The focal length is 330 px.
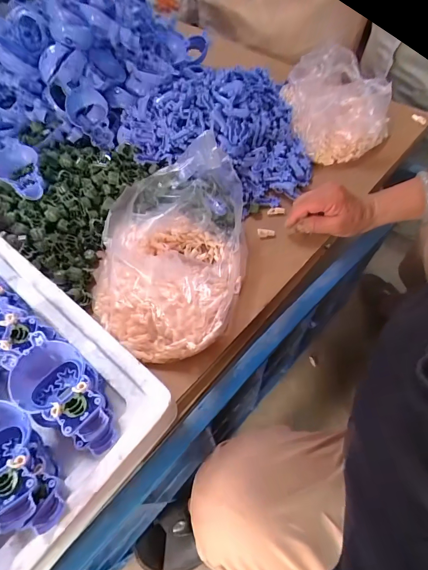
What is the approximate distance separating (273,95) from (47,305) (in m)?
0.480

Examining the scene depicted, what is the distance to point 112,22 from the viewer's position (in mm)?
502

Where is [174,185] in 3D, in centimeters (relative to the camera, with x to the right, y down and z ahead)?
(-5.2, -13.1, 43.4)

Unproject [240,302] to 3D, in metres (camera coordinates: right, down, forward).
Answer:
(0.033, 0.021, 0.406)

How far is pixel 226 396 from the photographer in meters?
0.368

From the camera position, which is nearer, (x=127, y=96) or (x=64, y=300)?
(x=64, y=300)

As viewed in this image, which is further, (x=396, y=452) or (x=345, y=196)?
(x=345, y=196)

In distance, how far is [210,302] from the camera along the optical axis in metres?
0.386

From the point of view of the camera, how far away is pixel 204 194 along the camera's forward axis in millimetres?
452

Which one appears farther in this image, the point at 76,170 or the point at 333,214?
the point at 76,170

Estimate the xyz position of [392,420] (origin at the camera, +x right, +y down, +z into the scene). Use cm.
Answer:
(13.7, 10.4, 25.2)

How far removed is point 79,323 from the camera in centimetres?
33.5

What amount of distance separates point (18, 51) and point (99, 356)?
0.492m

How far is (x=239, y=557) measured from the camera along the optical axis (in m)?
0.284

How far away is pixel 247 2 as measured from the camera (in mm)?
678

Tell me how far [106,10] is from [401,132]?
50.2cm

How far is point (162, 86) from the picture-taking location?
51.2cm

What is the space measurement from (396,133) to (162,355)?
51.1 cm

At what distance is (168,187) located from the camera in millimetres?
433

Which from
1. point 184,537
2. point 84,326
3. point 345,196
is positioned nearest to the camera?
point 84,326

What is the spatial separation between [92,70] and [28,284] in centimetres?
35.4

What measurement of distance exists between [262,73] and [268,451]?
22.63 inches

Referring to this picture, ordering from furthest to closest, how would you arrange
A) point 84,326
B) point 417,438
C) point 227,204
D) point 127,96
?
point 127,96 → point 227,204 → point 84,326 → point 417,438
